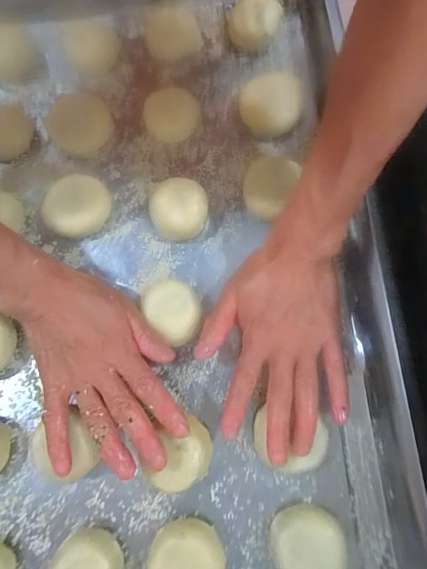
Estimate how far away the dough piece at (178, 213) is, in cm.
35.3
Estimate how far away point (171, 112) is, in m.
0.356
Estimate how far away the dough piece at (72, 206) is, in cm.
35.7
